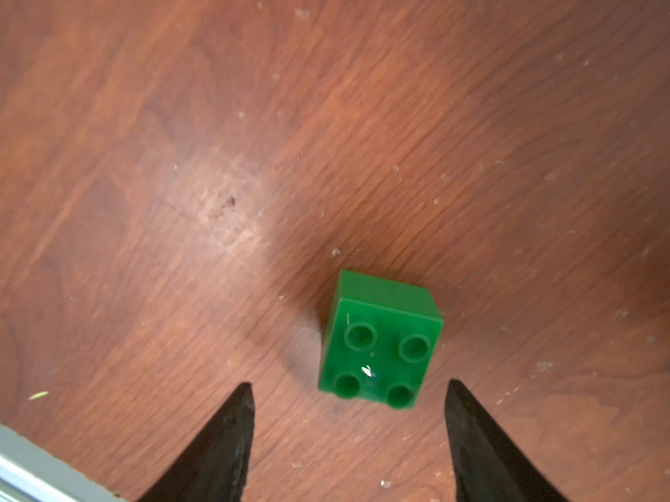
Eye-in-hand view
Q: In this image, how far are the gripper's fingertips from the green brick near column 379, row 341?
A: 2.1 cm
